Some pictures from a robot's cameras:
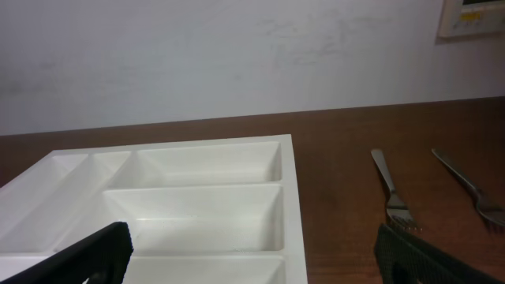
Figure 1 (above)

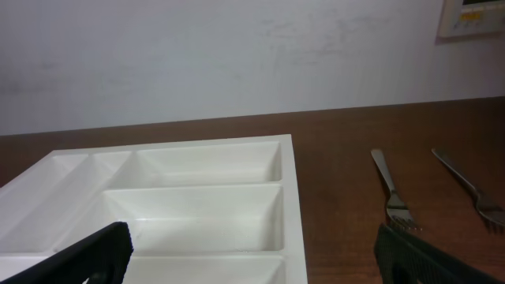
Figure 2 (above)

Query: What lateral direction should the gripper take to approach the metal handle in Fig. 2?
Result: right
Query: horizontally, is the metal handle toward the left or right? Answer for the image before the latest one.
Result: right
